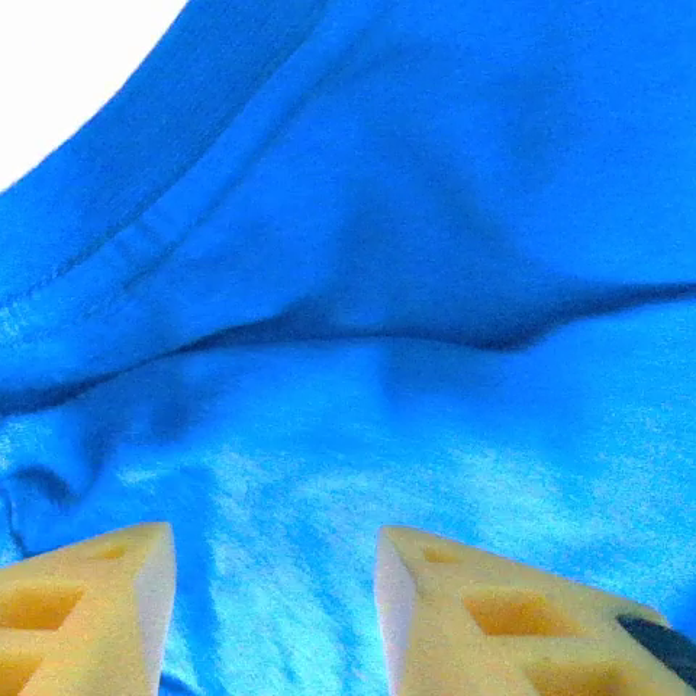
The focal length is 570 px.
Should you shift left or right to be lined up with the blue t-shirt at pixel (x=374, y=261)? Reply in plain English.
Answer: Right, as far as I can tell.
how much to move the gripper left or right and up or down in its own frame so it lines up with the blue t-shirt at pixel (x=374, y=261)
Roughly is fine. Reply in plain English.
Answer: It's 2 cm right and 4 cm up in the gripper's frame.
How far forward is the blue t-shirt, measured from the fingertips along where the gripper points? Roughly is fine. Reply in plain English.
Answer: It's 3 cm.
